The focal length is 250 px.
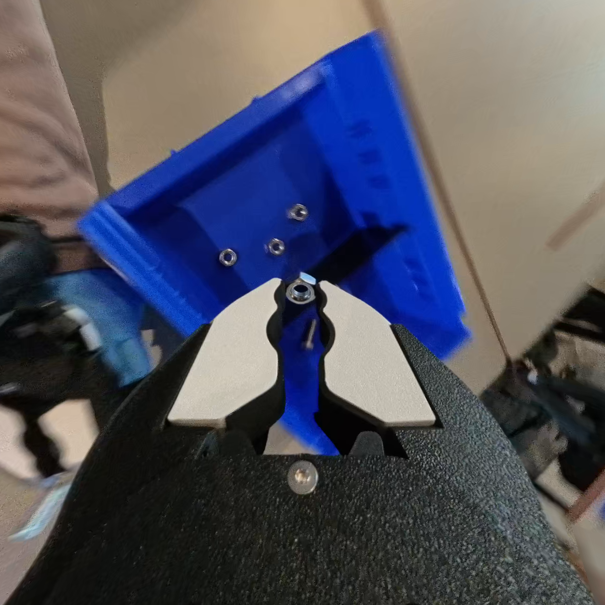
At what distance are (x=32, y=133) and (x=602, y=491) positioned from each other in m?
1.79

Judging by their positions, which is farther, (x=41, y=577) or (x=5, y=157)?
(x=5, y=157)

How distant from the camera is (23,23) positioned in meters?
0.15

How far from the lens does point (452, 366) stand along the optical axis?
1.479ft

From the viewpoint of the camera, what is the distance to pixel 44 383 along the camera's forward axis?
5.60 inches

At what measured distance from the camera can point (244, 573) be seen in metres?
0.04

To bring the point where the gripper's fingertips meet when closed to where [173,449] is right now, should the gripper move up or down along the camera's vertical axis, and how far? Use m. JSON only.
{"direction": "down", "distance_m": 0.043}

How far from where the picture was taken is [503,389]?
74.12 inches

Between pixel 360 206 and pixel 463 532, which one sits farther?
pixel 360 206

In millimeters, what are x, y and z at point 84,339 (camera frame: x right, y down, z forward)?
(-128, 22, 149)

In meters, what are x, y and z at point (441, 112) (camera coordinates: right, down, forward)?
(0.166, -0.226, 0.303)

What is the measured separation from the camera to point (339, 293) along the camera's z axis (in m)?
0.11

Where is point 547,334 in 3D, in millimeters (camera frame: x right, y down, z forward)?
(1866, 244, 1936)

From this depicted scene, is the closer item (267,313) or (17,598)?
(17,598)

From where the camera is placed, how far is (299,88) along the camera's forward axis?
19.9 cm

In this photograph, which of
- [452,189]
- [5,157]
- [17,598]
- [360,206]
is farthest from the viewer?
[452,189]

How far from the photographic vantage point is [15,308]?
0.403ft

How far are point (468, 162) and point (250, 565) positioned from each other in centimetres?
43.8

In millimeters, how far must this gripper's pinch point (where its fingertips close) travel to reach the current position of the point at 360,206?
175

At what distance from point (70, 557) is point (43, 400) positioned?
18.3 centimetres

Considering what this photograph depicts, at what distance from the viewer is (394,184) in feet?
0.73

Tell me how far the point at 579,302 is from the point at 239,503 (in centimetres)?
237.5

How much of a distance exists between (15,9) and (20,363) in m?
0.20

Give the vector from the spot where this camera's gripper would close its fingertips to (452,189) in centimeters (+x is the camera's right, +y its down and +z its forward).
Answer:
(20.2, -14.1, 19.7)

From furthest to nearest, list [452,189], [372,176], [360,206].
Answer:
[452,189]
[360,206]
[372,176]

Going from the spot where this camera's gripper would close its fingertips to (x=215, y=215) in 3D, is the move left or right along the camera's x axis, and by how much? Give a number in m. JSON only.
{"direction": "left", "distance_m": 0.084}

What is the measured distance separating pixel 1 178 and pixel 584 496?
1760 mm
